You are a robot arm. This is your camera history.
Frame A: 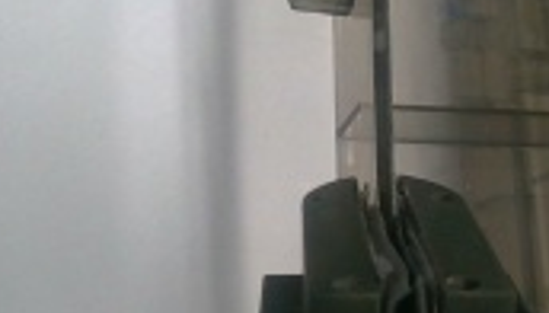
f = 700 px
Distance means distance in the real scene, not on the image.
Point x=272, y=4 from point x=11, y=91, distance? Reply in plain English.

Around 80 millimetres, point to point.

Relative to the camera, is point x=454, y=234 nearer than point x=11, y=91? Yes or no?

yes

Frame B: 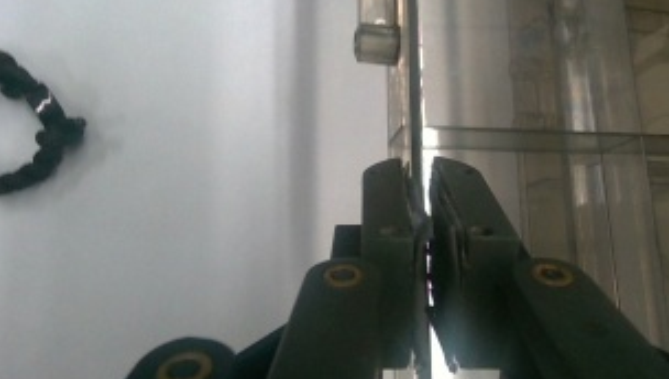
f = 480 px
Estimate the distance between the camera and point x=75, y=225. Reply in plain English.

Maybe 183 millimetres.

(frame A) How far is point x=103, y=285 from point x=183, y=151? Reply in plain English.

Straight line: 43 millimetres.

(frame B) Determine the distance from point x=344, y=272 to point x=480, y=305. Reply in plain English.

My estimate is 24 millimetres.

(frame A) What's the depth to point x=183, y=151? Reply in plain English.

Roughly 201 millimetres from the viewpoint.

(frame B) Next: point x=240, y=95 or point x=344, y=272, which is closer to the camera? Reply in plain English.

I'd say point x=344, y=272.

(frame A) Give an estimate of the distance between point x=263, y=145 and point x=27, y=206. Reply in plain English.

I'd say 67 millimetres.

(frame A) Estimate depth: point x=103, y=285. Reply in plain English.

It's about 189 millimetres away.

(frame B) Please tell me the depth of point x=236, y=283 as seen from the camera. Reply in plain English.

Roughly 187 millimetres.

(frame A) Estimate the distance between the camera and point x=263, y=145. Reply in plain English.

I'd say 204 millimetres.

